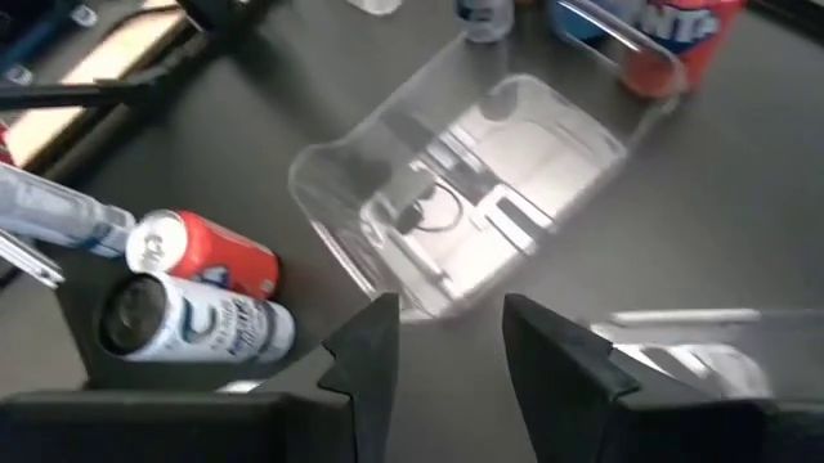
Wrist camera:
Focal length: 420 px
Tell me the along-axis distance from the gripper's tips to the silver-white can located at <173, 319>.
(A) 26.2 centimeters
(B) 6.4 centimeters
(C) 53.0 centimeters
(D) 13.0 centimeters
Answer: D
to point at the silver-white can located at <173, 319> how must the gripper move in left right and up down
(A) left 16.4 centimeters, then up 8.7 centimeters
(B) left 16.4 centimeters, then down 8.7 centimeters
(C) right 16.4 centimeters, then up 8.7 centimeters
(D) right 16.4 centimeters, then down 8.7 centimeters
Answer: B
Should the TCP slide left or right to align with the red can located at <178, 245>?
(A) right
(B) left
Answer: B
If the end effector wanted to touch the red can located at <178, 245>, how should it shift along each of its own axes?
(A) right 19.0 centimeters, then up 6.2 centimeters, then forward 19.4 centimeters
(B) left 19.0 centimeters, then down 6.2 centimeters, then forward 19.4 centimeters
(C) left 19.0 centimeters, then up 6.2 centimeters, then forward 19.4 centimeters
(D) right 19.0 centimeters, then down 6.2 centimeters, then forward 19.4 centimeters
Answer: B
